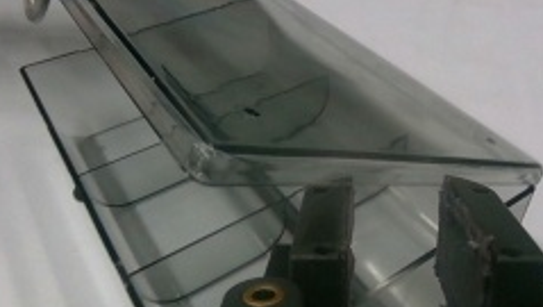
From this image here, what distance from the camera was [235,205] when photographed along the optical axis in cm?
21.7

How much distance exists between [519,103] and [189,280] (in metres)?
0.20

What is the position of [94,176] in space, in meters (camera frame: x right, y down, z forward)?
(-0.069, 0.010, 0.208)

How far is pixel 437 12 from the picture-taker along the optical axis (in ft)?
1.14

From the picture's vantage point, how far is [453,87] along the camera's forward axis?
27.4cm

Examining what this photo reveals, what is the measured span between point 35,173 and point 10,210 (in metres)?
0.02

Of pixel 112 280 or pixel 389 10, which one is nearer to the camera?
pixel 112 280

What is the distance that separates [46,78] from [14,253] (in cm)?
7.8

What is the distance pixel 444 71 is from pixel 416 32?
0.05 meters

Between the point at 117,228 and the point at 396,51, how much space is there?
196mm

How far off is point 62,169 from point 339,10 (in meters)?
0.21

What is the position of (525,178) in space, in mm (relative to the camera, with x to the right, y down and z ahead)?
(83, 8, 150)

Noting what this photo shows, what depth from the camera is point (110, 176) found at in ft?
0.69

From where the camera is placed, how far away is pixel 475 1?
355mm

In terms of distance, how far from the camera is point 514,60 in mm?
291

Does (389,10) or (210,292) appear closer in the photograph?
(210,292)

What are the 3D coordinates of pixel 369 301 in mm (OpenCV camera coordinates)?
(27, 41, 131)

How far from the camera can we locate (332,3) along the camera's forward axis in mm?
368

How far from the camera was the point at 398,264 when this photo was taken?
184 mm

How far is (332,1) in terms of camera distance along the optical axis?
37.0cm
